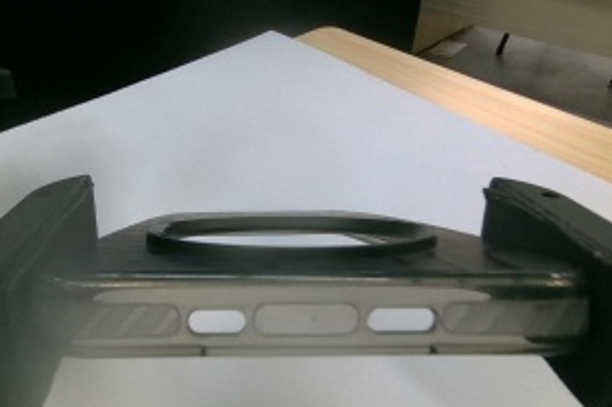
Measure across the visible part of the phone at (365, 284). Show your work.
Real size ≈ 7.9 cm
Endpoints: (40, 284), (584, 284)
Size in the image = 584 − 40 = 544 px
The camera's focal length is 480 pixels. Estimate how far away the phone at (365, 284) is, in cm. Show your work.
Distance from the camera = focal length × real size ÷ size in the image = 480 × 7.9 ÷ 544 = 7.0 cm
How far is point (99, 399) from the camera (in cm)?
27.6
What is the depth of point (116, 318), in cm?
6.7
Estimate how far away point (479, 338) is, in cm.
7.0
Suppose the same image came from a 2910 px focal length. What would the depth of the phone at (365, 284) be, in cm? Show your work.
Distance from the camera = focal length × real size ÷ size in the image = 2910 × 7.9 ÷ 544 = 42.3 cm
